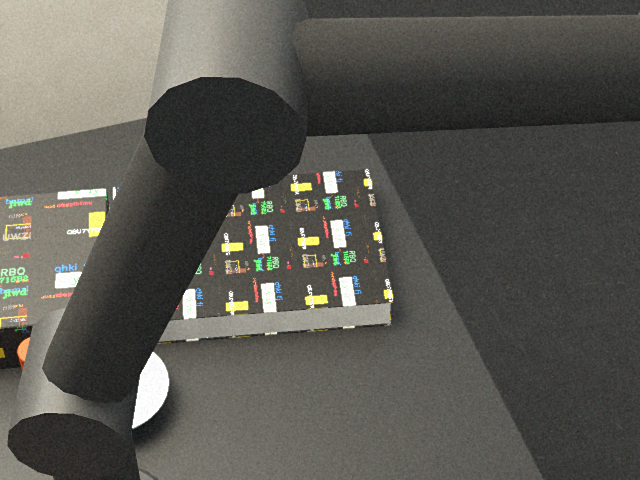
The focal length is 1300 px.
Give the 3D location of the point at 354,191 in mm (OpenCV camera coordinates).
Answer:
(29, -41, 1113)

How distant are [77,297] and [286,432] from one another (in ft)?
1.05

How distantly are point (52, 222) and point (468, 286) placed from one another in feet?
3.62

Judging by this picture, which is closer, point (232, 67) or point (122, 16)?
point (232, 67)

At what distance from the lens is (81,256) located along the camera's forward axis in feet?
3.39

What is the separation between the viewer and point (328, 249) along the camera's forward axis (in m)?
1.07

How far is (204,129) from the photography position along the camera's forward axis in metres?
0.57

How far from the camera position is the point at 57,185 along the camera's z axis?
1.16 meters

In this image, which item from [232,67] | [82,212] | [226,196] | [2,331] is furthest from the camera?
[82,212]

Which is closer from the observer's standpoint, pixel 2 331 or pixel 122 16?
pixel 2 331

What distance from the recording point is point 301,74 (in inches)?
22.78

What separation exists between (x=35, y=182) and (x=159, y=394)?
275 mm

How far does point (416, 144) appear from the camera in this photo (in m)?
2.28

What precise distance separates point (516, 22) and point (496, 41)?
2.1 centimetres

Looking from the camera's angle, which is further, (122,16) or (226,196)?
(122,16)

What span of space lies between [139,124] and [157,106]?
2.171ft

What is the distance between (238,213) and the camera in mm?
1095

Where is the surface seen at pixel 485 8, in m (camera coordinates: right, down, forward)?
(0.322, -0.450, 2.534)

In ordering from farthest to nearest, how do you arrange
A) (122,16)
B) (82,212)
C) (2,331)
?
1. (122,16)
2. (82,212)
3. (2,331)

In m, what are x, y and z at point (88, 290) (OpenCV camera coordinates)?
(-0.122, 0.027, 0.689)

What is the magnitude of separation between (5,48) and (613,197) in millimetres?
1198

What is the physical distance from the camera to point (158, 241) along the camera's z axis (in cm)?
64.0

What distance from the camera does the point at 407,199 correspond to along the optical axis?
86.09 inches
